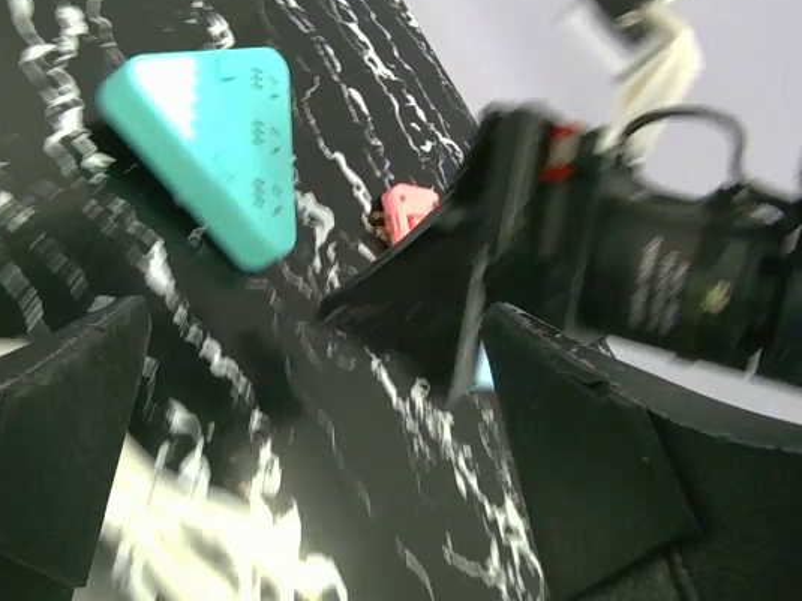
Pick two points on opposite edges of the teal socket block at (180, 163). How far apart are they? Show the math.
Actual size ~ 10.8 cm
Opposite edges: (115, 166), (294, 158)
Apparent size = sqrt((294 - 115)**2 + (166 - 158)**2) = 179 px
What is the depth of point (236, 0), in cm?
44.3
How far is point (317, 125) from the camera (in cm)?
44.4
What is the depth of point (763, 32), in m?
0.464
